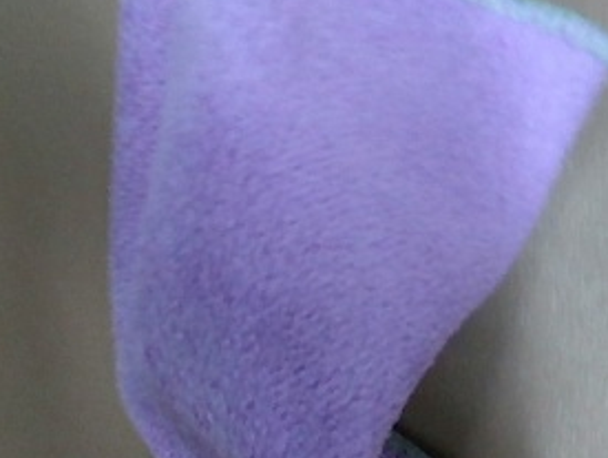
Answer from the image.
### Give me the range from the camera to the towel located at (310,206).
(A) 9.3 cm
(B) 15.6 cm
(B)

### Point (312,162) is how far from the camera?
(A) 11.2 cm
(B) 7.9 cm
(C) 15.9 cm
(C)

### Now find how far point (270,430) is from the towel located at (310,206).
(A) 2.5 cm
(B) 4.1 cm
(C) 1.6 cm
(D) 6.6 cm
(B)

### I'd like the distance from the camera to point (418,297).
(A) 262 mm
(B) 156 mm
(B)

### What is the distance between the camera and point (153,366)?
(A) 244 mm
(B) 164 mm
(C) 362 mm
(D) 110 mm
(B)

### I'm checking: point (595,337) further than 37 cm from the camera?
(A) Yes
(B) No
(B)

